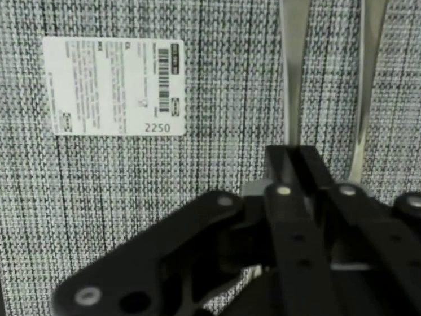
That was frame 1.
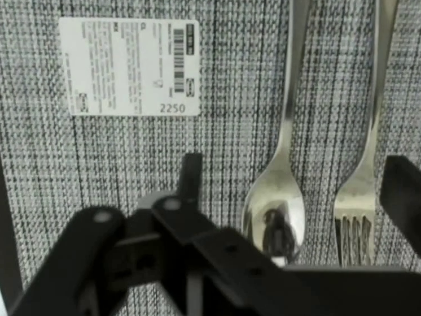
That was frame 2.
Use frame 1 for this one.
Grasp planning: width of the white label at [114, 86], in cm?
6.2 cm

